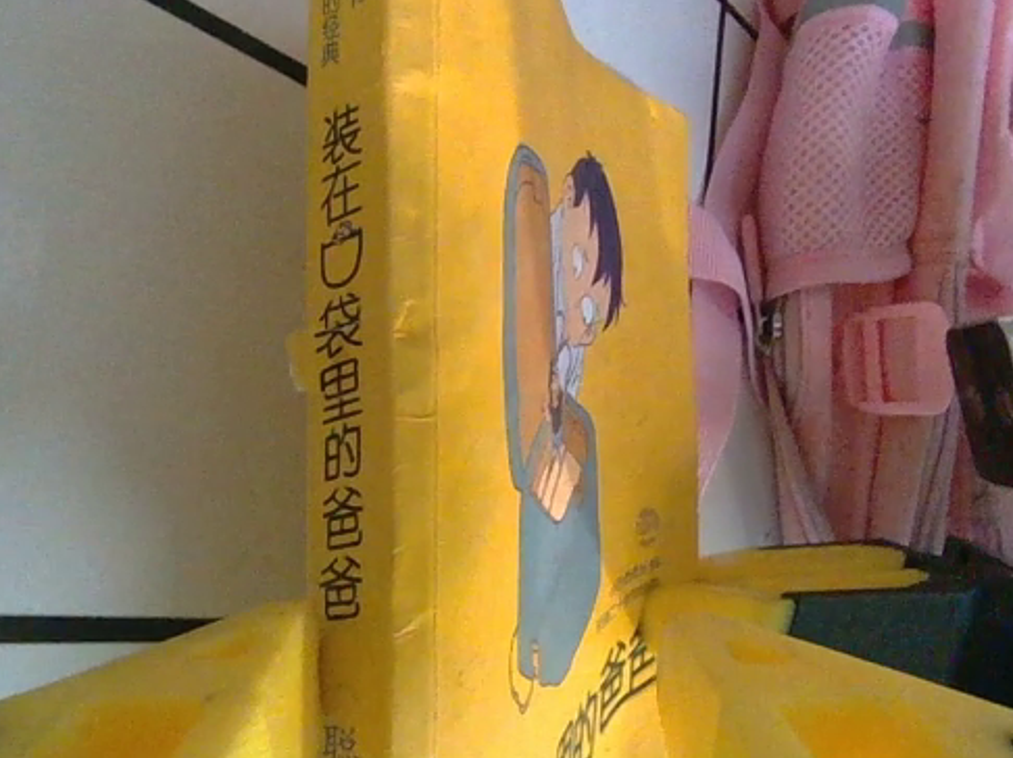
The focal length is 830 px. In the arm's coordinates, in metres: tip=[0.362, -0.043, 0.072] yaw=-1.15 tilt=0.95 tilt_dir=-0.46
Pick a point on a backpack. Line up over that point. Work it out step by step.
Backpack: pixel (916, 178)
Spot straight below the gripper: (207, 576)
Gap right in the picture ≈ 0.201 m
Gap up in the picture ≈ 0.101 m
Picture right, in the arm's axes = (cos(yaw), sin(yaw)) = (cos(-1.15), sin(-1.15)) = (0.408, -0.913)
Picture up, in the arm's axes = (-sin(yaw), cos(yaw)) = (0.913, 0.408)
Move = gap right · picture right + gap up · picture up = 0.201 · (0.408, -0.913) + 0.101 · (0.913, 0.408) = (0.174, -0.142) m
Target = tip + move = (0.362, -0.043) + (0.174, -0.142) = (0.536, -0.185) m
Length of the move = √(0.174² + (-0.142)²) = 0.225 m
Lined up before moving (within 0.02 m)? 0.225 ≥ 0.02, so no
